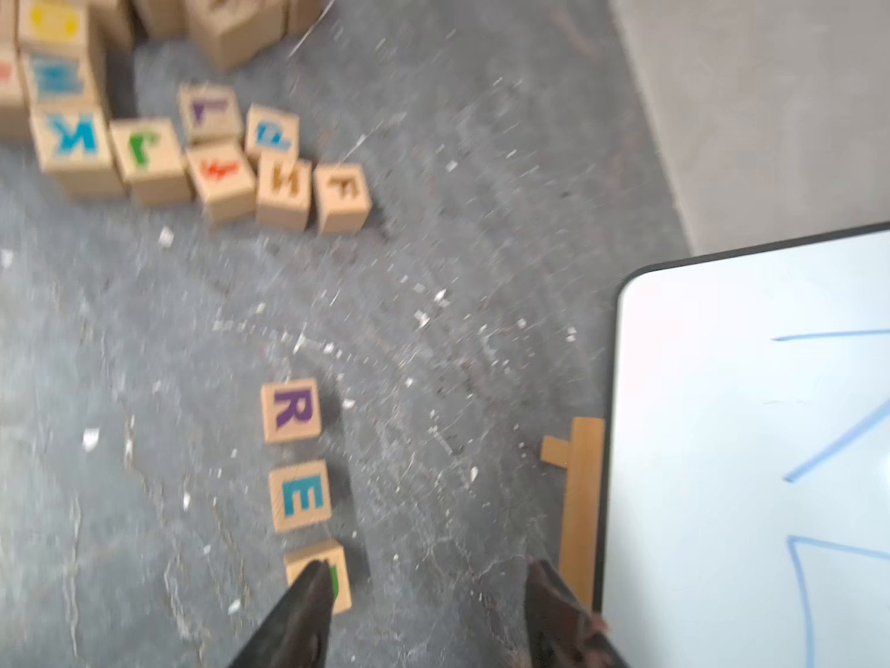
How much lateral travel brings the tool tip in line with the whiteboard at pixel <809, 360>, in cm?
Right by 20 cm
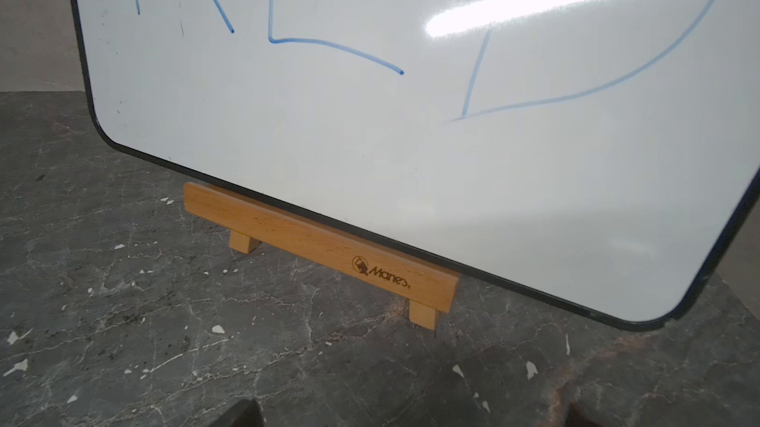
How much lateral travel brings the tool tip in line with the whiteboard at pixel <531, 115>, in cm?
Right by 5 cm
